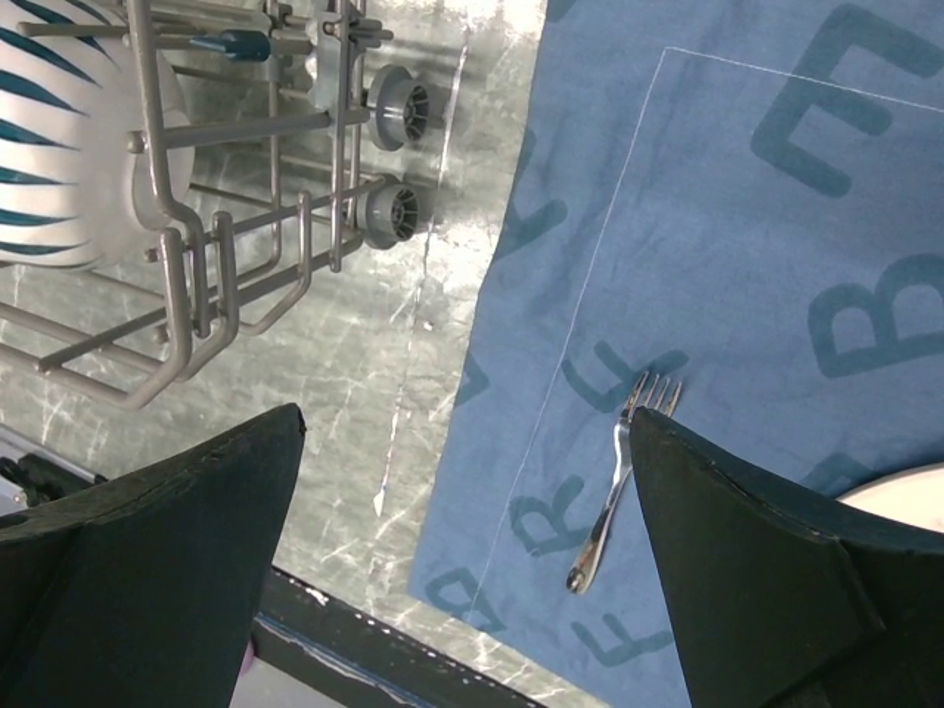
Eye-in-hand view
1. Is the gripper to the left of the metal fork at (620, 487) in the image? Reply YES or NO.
YES
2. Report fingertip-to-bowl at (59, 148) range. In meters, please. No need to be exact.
about 0.17 m
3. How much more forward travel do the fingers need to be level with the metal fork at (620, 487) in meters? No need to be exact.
about 0.06 m
